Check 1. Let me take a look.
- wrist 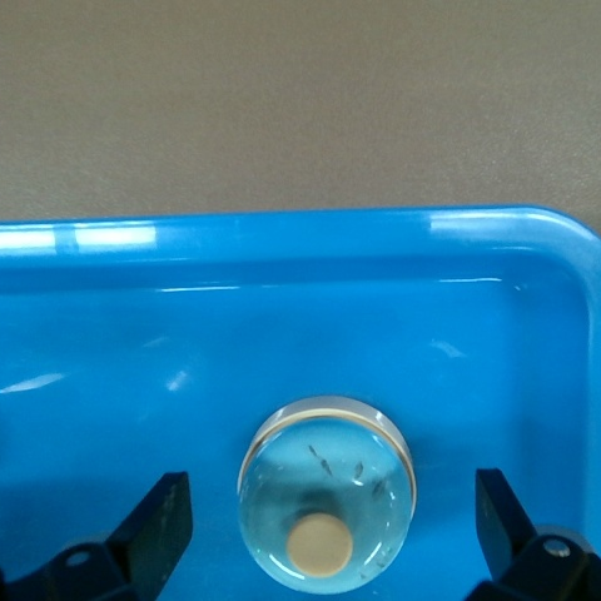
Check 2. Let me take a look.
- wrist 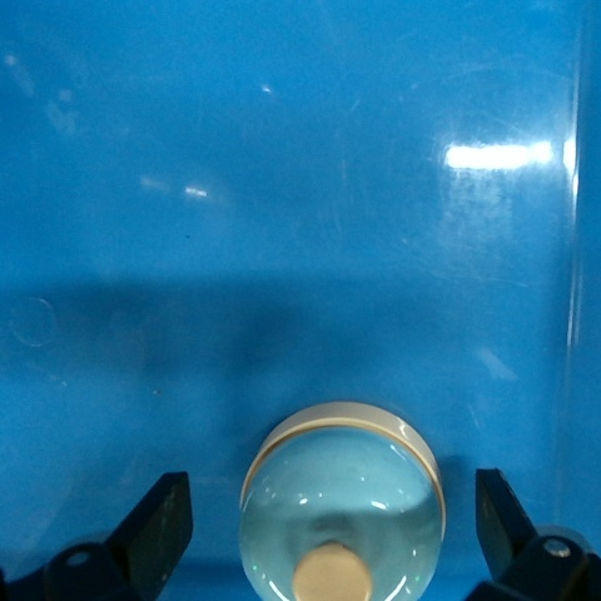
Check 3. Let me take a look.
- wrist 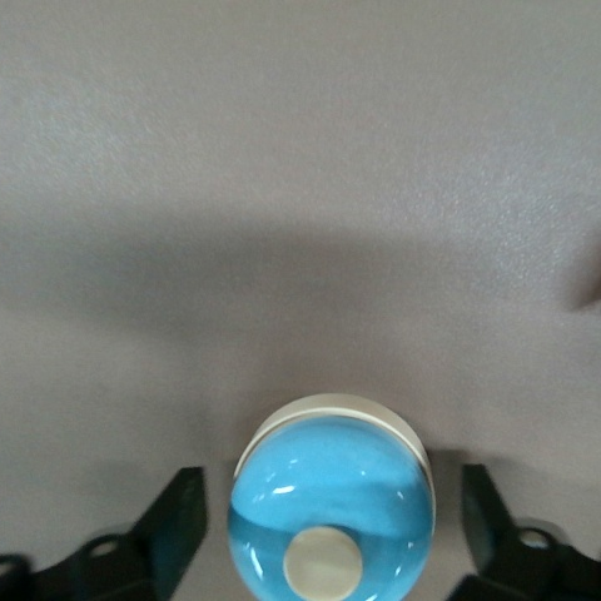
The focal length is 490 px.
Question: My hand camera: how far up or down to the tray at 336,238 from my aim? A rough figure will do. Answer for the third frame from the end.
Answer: 80 mm up relative to the gripper axis.

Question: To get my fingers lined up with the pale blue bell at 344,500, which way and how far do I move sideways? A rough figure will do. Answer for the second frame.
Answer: 5 mm right to line up with the pale blue bell at 344,500.

